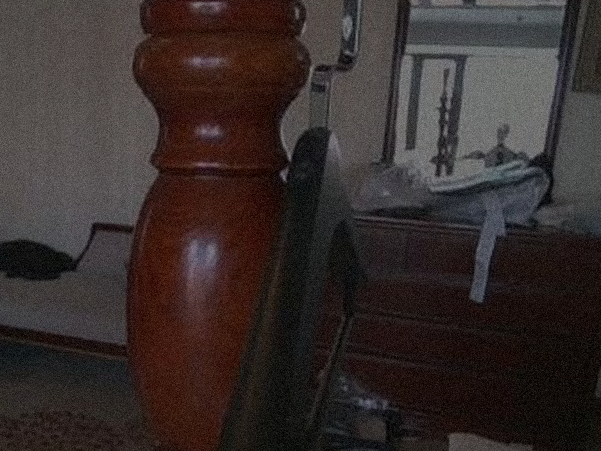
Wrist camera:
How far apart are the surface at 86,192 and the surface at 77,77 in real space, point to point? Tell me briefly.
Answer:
Around 0.58 m.
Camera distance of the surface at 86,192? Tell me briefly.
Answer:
It's roughly 3.63 m from the lens.
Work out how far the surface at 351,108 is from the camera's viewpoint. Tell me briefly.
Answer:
Looks like 3.29 m.
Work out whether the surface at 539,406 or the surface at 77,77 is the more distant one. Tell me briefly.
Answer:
The surface at 77,77, I'd say.
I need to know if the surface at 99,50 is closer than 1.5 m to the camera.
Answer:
No.
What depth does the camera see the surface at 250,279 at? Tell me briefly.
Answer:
Estimated at 0.29 m.
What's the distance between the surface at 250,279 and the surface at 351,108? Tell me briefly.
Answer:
3.06 m or so.
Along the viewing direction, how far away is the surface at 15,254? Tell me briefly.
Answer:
About 3.53 m from the camera.
